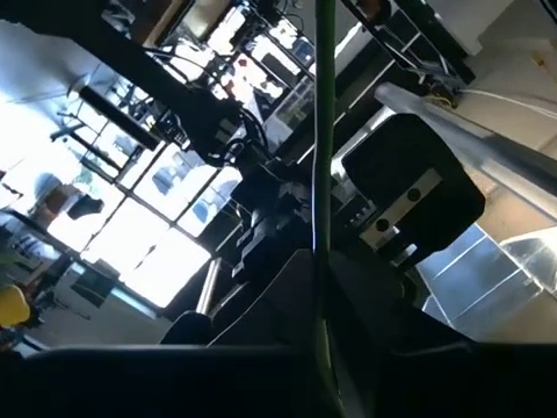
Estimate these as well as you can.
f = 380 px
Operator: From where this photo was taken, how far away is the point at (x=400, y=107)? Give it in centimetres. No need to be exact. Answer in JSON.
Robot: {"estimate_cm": 349}
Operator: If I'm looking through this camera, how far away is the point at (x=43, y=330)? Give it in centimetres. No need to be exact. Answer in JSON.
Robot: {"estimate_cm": 381}
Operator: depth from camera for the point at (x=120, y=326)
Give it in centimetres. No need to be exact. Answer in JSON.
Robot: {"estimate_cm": 493}
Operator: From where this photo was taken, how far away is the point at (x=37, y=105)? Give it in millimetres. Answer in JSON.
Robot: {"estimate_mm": 3040}
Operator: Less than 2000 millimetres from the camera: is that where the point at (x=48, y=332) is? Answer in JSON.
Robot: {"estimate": false}
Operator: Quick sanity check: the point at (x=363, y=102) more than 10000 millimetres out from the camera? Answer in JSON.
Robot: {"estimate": false}
